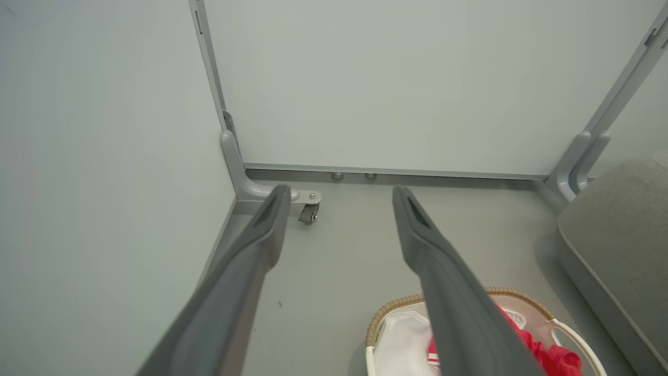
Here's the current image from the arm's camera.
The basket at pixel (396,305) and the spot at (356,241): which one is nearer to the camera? the basket at pixel (396,305)
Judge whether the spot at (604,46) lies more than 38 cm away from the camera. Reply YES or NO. YES
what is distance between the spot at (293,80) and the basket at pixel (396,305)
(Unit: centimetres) ~48.9 cm
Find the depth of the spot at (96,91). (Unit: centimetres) ~23.0 cm
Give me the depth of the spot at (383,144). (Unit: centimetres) ~68.0 cm
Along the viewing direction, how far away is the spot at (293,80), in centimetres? ~56.8 cm
